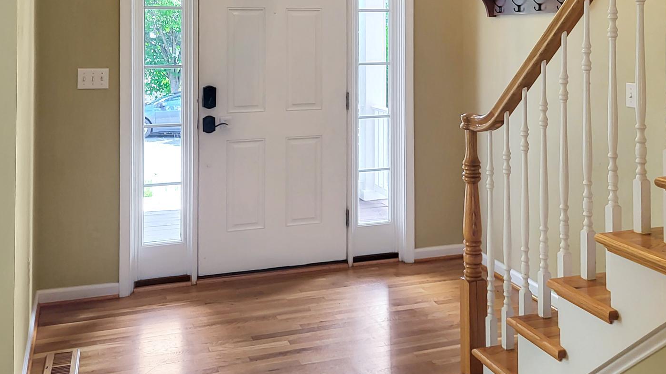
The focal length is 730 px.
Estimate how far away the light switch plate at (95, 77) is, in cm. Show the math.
Opposite edges: (77, 79), (108, 79)
Physical span ≈ 17.8 cm
Span in pixels = 108 − 77 = 31 px
Depth = focal length × physical span / span in pixels = 730 × 17.8 / 31 = 419.2 cm
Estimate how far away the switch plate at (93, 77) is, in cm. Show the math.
Opposite edges: (77, 78), (109, 78)
Physical span ≈ 17.8 cm
Span in pixels = 109 − 77 = 32 px
Depth = focal length × physical span / span in pixels = 730 × 17.8 / 32 = 406.1 cm
